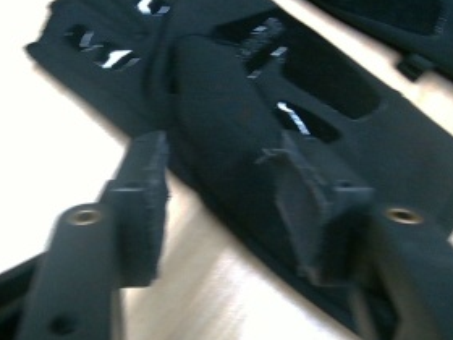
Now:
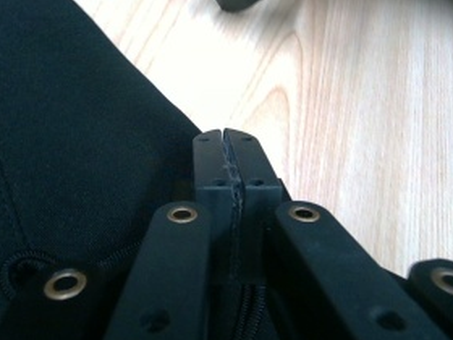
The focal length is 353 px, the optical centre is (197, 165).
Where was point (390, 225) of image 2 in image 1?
out of view
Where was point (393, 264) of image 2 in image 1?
out of view
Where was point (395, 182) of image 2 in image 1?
out of view
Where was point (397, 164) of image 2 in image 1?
out of view
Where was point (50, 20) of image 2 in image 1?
out of view
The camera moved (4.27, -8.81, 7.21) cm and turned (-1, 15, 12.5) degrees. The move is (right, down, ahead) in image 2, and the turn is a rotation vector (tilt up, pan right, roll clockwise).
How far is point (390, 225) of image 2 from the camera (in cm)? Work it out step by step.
Same point in image 1: out of view, so can't triangulate
Estimated depth ≈ 14.5 cm
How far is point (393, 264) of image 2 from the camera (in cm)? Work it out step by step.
Same point in image 1: out of view, so can't triangulate
Estimated depth ≈ 13.8 cm
